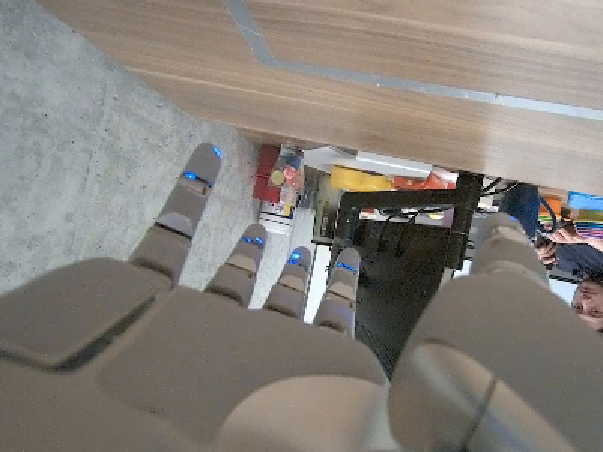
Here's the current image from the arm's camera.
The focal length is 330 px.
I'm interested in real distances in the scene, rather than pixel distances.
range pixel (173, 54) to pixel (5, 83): 0.153 metres
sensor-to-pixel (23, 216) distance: 0.391 metres
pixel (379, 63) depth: 0.298 metres
